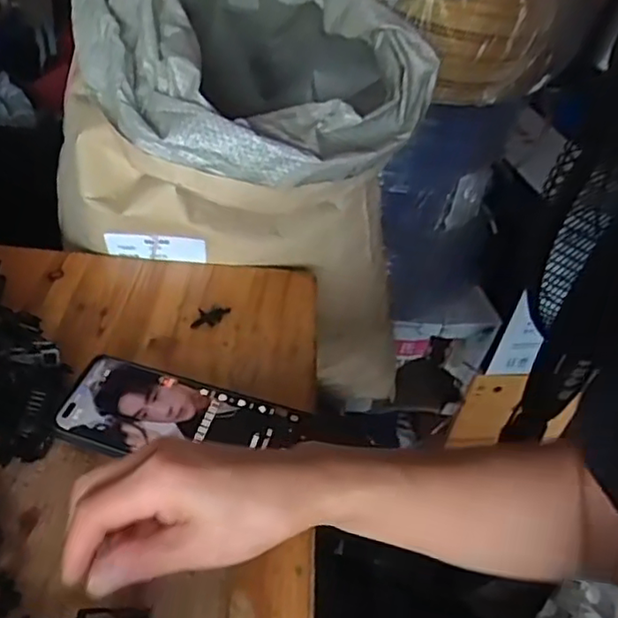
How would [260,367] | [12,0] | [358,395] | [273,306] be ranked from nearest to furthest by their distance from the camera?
[260,367] < [273,306] < [358,395] < [12,0]

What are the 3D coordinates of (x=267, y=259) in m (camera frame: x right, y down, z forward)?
(-0.041, -0.043, 0.591)

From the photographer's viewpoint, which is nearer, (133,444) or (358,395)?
(133,444)

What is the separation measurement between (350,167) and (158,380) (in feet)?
0.764

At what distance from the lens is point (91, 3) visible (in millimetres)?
557

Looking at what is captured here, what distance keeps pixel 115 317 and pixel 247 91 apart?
446 mm

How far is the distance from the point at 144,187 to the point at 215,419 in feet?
0.712

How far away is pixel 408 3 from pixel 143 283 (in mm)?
441

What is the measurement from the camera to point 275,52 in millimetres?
739

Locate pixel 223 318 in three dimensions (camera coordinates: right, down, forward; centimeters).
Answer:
(-6.9, 0.9, 49.6)

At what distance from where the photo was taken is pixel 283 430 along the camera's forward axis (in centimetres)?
39.7

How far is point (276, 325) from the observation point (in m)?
0.510

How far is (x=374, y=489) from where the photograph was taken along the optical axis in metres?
0.306

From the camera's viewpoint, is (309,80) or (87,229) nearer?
(87,229)

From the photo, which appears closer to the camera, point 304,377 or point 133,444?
point 133,444

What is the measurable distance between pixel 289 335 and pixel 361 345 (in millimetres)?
246

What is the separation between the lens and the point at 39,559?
304 millimetres

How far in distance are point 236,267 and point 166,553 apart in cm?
34.5

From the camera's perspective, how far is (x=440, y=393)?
42.88 inches

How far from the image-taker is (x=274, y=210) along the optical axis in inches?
20.90

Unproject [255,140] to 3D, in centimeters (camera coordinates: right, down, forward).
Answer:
(-4.3, -11.9, 48.0)

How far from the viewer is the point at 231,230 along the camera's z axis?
542mm

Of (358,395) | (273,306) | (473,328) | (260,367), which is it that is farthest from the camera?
(473,328)
